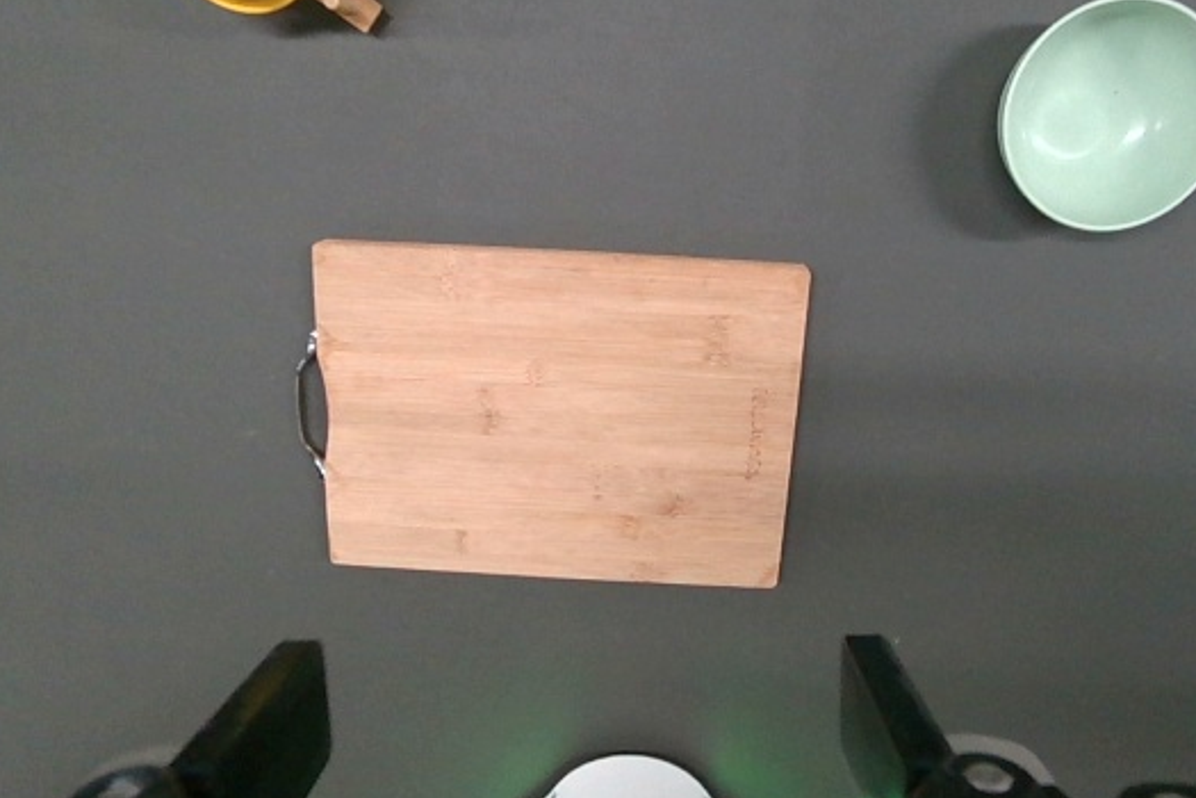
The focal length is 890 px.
Query: distance from camera to the cutting board? No need to be exact.
Result: Approximately 61 centimetres
Query: I'm wondering whether the cutting board is less wide than 50 centimetres. Yes or no?
Result: Yes
